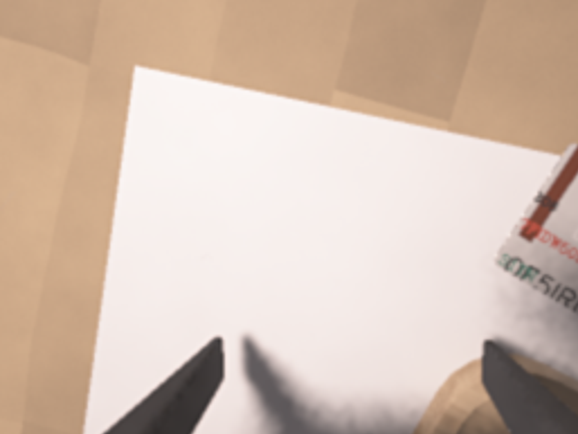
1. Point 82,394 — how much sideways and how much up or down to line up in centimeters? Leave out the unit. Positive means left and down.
[11.2, 2.5]
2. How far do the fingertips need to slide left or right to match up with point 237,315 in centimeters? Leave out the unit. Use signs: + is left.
4.6
